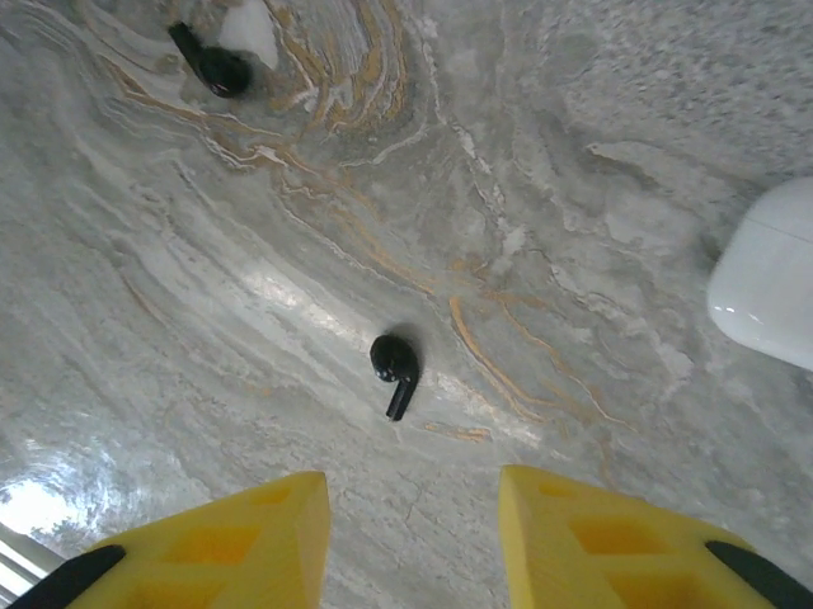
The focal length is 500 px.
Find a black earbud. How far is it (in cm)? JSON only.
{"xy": [394, 371], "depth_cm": 16.6}
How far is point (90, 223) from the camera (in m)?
0.20
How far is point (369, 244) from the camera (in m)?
0.17
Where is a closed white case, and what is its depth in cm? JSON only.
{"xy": [769, 273], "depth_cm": 11.7}
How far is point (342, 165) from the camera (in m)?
0.16
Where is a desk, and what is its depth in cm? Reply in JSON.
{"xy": [610, 152], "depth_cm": 13.6}
